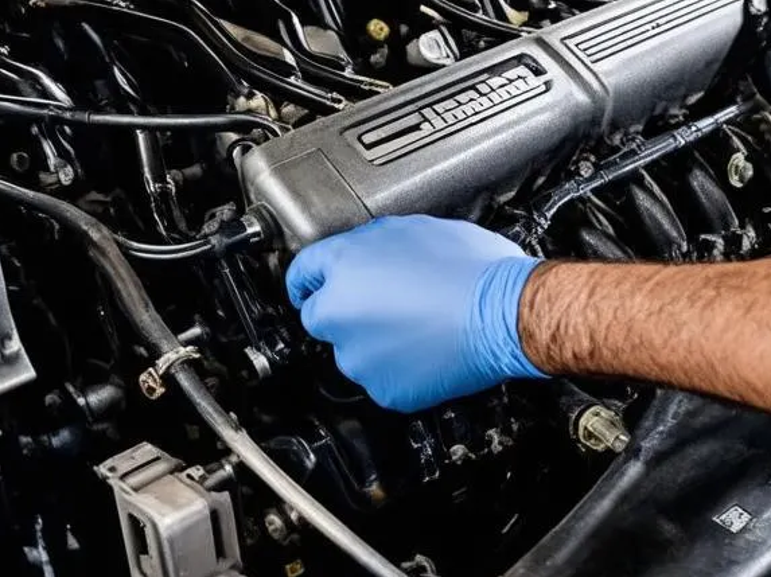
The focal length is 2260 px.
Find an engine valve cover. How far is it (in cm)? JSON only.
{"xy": [501, 112], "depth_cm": 157.5}
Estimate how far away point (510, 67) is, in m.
1.61
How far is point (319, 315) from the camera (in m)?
1.47
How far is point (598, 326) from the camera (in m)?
1.43
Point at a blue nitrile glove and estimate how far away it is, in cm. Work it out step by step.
Pixel: (416, 308)
Edge pixels: (287, 280), (516, 330)
Apparent span = √((516 - 287)² + (330 - 280)²) = 234 px
True span ≈ 15.2 cm
Depth = focal length · true span / apparent span = 2260 · 15.2 / 234 = 146.8 cm
